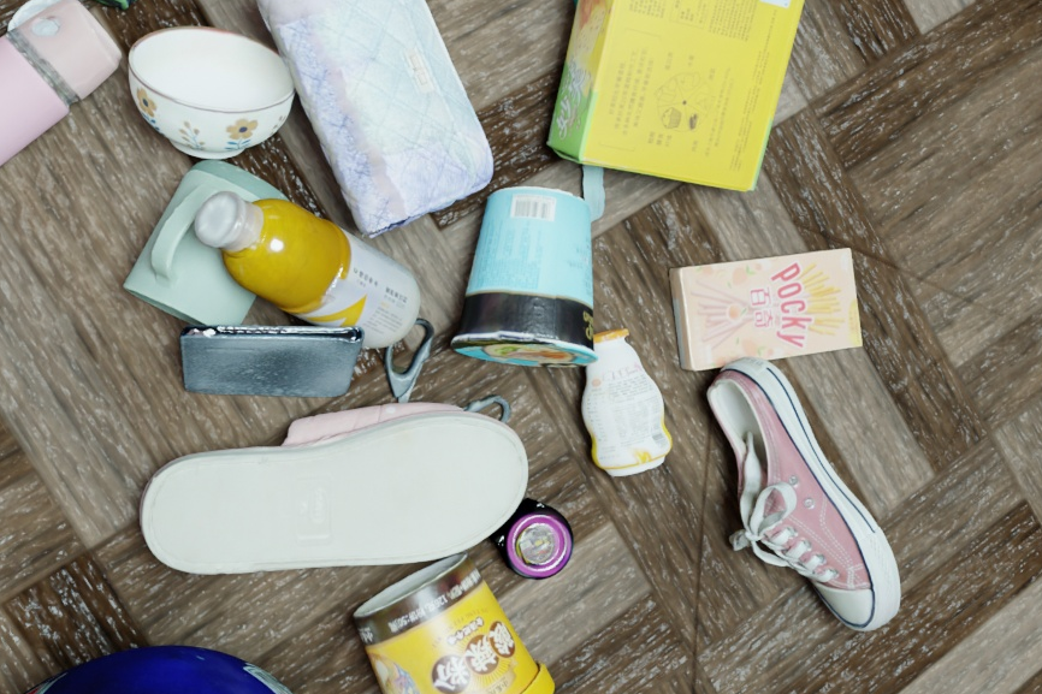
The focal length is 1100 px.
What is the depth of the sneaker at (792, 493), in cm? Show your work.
Opposite edges: (720, 371), (878, 628)
Real size parallel to the image plane ≈ 23.5 cm
Apparent size = sqrt((878 - 720)^2 + (628 - 371)^2) = 302 px
Depth = focal length * real size / apparent size = 1100 * 23.5 / 302 = 85.6 cm
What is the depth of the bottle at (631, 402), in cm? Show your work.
Opposite edges: (603, 331), (637, 474)
Real size parallel to the image plane ≈ 11.3 cm
Apparent size = sqrt((637 - 603)^2 + (474 - 331)^2) = 147 px
Depth = focal length * real size / apparent size = 1100 * 11.3 / 147 = 84.6 cm
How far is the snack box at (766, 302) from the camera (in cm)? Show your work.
Opposite edges: (674, 320), (857, 298)
Real size parallel to the image plane ≈ 15.2 cm
Apparent size = sqrt((857 - 674)^2 + (320 - 298)^2) = 184 px
Depth = focal length * real size / apparent size = 1100 * 15.2 / 184 = 90.9 cm
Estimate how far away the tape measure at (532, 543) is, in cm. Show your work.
Opposite edges: (560, 512), (512, 570)
Real size parallel to the image plane ≈ 5.7 cm
Apparent size = sqrt((560 - 512)^2 + (570 - 512)^2) = 75 px
Depth = focal length * real size / apparent size = 1100 * 5.7 / 75 = 83.6 cm
